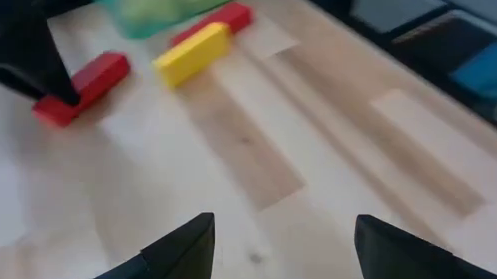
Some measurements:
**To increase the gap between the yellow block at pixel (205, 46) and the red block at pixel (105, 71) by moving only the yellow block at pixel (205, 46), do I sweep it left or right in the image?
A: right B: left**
A

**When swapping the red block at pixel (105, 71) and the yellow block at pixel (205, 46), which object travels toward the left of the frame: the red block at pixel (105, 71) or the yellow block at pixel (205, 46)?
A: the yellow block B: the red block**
A

